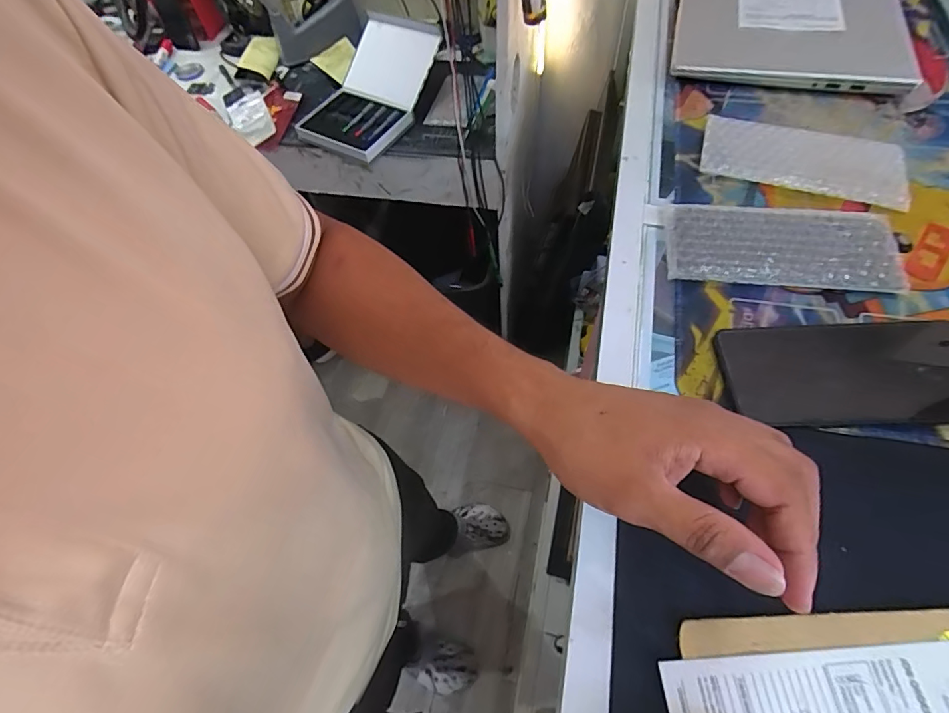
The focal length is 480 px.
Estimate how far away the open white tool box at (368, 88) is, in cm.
93.7
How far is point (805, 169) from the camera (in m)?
0.419
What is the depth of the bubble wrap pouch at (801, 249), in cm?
37.9
